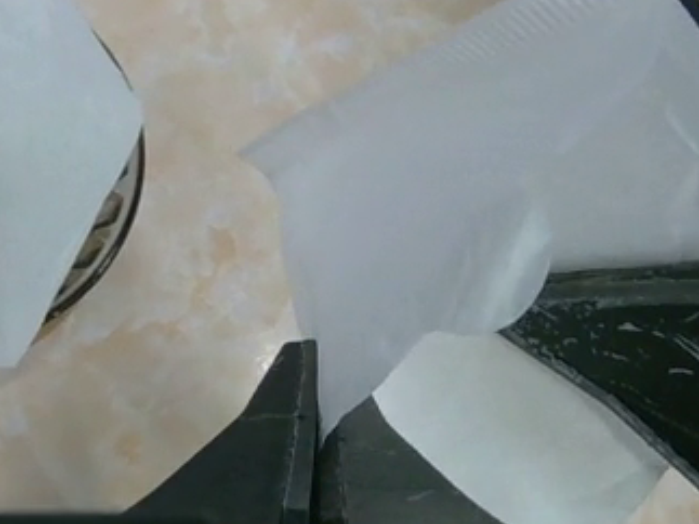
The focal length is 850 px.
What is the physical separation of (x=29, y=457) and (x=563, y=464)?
289 millimetres

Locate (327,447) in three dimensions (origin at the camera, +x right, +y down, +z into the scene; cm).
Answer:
(-0.3, 2.2, 9.9)

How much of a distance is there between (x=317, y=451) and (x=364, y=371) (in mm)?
30

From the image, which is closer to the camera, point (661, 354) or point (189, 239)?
point (661, 354)

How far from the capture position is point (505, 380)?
17.6 centimetres

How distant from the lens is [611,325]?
156 mm

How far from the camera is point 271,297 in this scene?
17.57 inches

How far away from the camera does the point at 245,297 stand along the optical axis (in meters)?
0.441

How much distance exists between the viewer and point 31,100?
0.213m

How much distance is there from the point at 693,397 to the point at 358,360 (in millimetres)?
66

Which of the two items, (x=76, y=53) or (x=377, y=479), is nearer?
(x=377, y=479)

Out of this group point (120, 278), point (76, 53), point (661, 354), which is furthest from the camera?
point (120, 278)

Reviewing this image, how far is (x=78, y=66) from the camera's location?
204 mm

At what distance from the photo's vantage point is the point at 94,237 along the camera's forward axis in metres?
0.226

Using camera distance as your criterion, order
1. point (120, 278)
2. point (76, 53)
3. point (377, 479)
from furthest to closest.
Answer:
1. point (120, 278)
2. point (76, 53)
3. point (377, 479)

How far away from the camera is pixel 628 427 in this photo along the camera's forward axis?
16.8 cm

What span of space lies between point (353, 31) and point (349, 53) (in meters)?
0.015

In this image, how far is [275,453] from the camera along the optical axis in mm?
95

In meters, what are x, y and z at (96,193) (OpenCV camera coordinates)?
(-0.061, -0.016, 0.200)

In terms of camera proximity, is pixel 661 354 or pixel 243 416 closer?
pixel 243 416

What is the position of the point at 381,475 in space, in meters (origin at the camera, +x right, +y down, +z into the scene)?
(0.003, 0.022, 0.089)

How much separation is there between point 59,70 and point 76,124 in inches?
0.59

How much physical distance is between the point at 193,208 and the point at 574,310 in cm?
31.4
